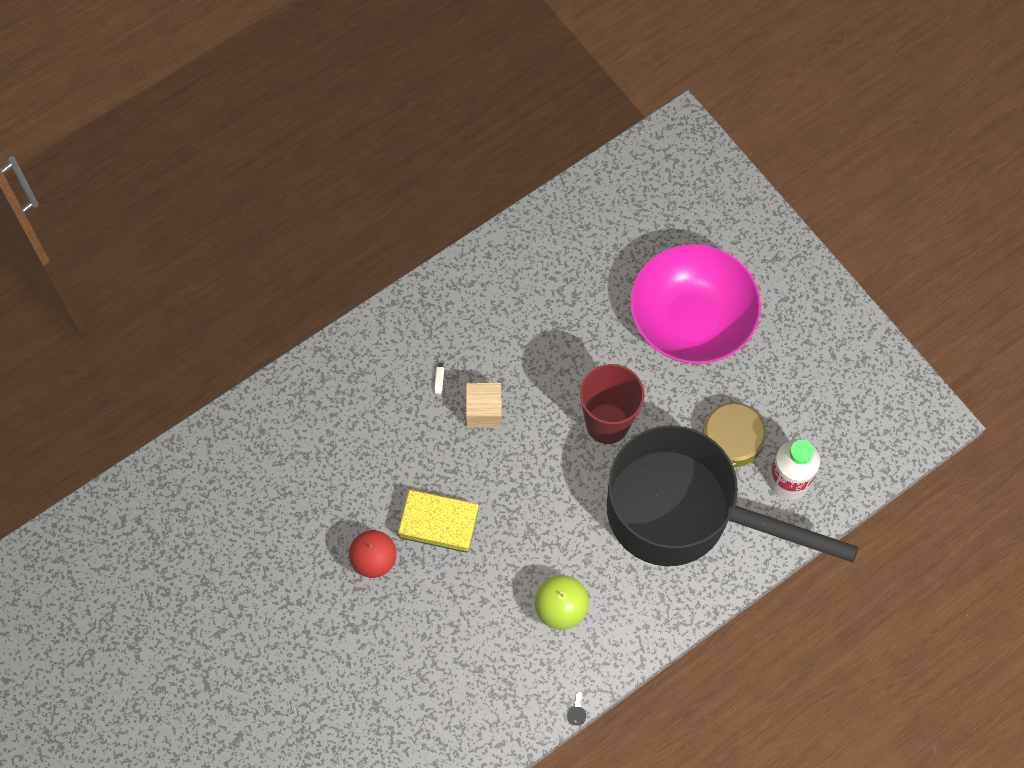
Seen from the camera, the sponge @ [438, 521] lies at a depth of 8.1 feet.
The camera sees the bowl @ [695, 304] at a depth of 8.6 feet.
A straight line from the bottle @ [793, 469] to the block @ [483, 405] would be 1.4 feet long.
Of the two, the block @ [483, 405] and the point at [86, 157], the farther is the point at [86, 157].
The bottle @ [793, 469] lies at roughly 8.0 feet from the camera.
